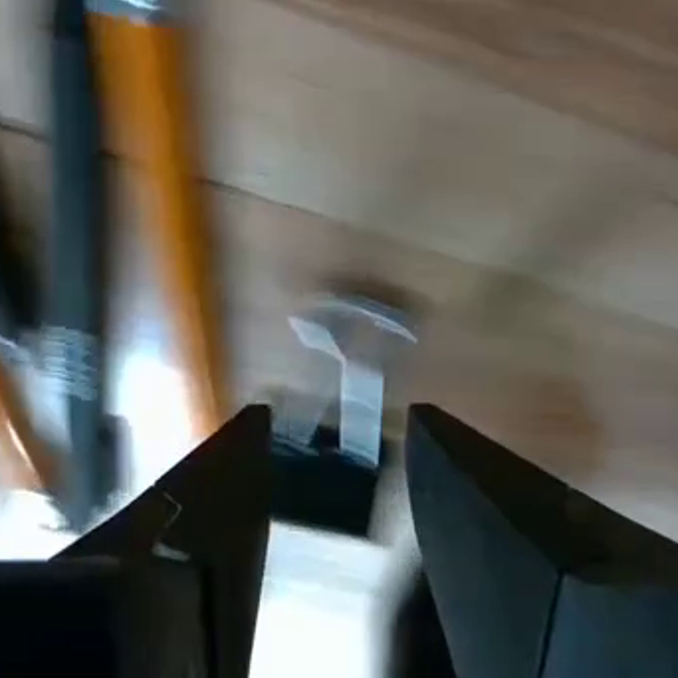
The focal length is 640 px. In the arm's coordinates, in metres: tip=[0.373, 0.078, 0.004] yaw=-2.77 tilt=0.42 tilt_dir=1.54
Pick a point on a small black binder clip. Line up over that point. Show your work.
Small black binder clip: at (328, 451)
Going straight down, the gripper lands at: (360, 363)
Offset right in the image: about -0.004 m
Offset up in the image: about -0.025 m
Image right, in the arm's axes = (cos(yaw), sin(yaw)) = (cos(-2.77), sin(-2.77)) = (-0.932, -0.363)
Image up, in the arm's axes = (-sin(yaw), cos(yaw)) = (0.363, -0.932)
Move = offset right * image right + offset up * image up = -0.004 * (-0.932, -0.363) + (-0.025) * (0.363, -0.932) = (-0.005, 0.025) m
New position = tip + move = (0.373, 0.078) + (-0.005, 0.025) = (0.368, 0.103) m
Length of the move = sqrt((-0.005)^2 + 0.025^2) = 0.025 m
Lined up already (within 0.02 m)? 0.025 >= 0.02, so no
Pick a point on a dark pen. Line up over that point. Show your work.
Dark pen: at (72, 203)
Going straight down, the gripper lands at: (360, 363)
Offset right in the image: about -0.048 m
Offset up in the image: about 0.033 m
Image right, in the arm's axes = (cos(yaw), sin(yaw)) = (cos(-2.77), sin(-2.77)) = (-0.932, -0.363)
Image up, in the arm's axes = (-sin(yaw), cos(yaw)) = (0.363, -0.932)
Move = offset right * image right + offset up * image up = -0.048 * (-0.932, -0.363) + 0.033 * (0.363, -0.932) = (0.057, -0.013) m
New position = tip + move = (0.373, 0.078) + (0.057, -0.013) = (0.430, 0.065) m
Length of the move = sqrt(0.057^2 + (-0.013)^2) = 0.058 m
Lined up already (within 0.02 m)? 0.058 >= 0.02, so no
